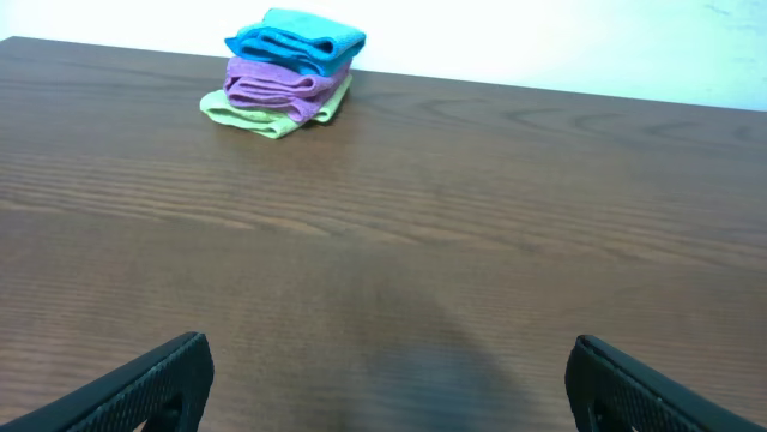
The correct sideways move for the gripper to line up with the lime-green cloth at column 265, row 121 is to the left.
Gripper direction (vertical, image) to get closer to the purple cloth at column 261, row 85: up.
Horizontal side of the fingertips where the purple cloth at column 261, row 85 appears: left
